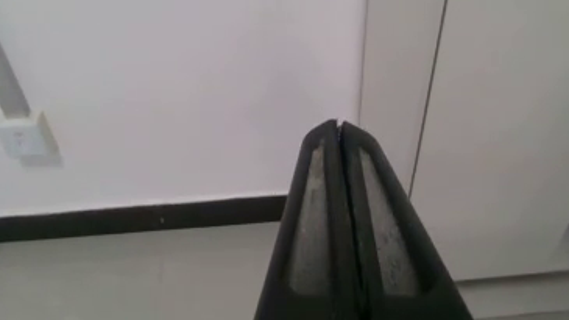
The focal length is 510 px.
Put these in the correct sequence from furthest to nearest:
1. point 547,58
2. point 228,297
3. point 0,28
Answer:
point 228,297 > point 0,28 > point 547,58

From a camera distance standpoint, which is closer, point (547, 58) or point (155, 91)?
point (547, 58)

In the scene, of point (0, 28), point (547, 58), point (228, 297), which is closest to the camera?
point (547, 58)

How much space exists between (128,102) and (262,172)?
0.24 m

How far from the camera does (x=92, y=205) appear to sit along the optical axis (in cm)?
83.8

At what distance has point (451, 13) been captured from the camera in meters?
0.42

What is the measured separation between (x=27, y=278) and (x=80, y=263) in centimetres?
8.3

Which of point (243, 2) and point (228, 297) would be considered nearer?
point (243, 2)

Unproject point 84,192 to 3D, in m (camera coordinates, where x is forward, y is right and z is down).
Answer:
(0.820, -0.323, 0.053)

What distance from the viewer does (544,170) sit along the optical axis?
556 millimetres

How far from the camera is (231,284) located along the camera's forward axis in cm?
81.1

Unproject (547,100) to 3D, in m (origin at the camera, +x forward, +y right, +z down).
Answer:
(0.491, 0.259, -0.059)

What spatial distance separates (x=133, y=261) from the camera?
84.0 cm

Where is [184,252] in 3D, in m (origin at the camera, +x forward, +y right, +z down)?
(0.851, -0.169, 0.154)

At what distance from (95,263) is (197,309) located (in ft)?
0.64

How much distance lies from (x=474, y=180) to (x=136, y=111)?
47.0cm

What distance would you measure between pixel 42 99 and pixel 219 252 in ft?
1.18

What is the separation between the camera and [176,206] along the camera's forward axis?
2.784 ft

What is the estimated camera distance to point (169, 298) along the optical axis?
2.609 feet

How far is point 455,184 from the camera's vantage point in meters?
0.56

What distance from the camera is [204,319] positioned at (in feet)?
2.53

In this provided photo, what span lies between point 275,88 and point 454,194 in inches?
11.79

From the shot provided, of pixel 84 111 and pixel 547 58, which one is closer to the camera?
pixel 547 58
